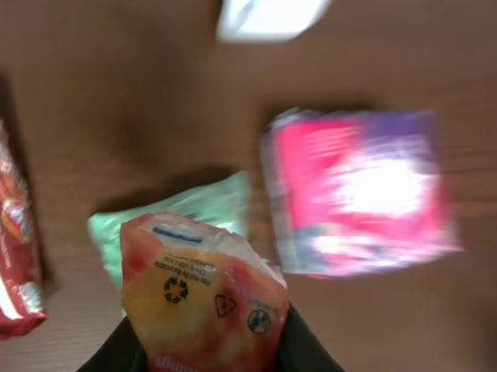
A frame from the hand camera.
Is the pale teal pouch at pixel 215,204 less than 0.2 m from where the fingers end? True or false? True.
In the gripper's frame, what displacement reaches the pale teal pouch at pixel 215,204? Right 0.007 m; down 0.048 m; forward 0.152 m.
